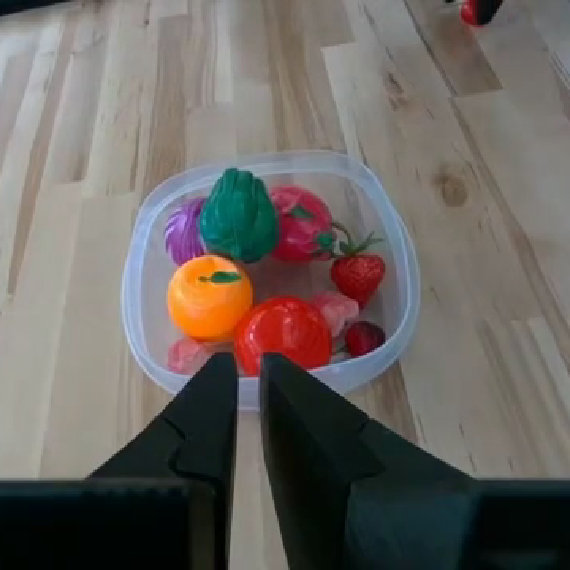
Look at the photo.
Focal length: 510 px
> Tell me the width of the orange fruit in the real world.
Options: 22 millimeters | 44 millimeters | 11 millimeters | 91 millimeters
44 millimeters
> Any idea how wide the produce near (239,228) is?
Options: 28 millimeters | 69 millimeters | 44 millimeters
44 millimeters
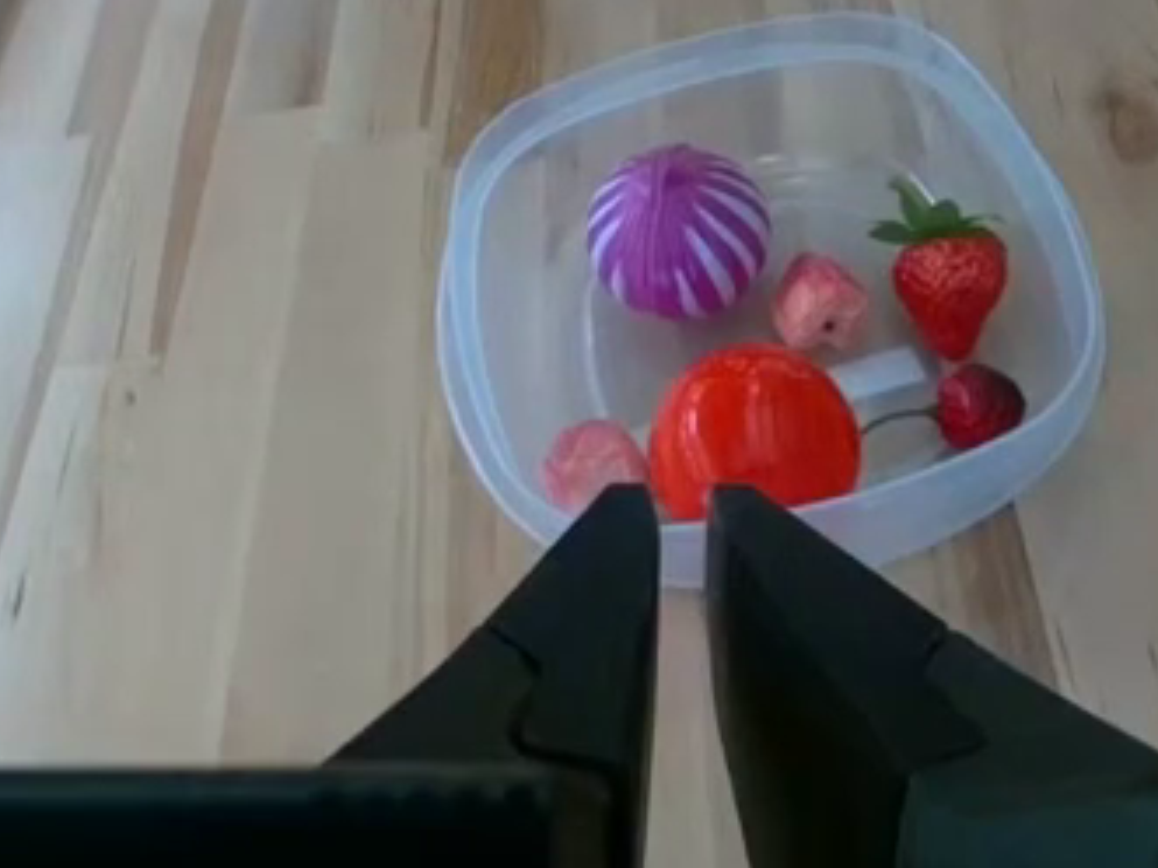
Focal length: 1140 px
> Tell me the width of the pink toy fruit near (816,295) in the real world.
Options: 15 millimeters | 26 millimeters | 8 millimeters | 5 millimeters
26 millimeters
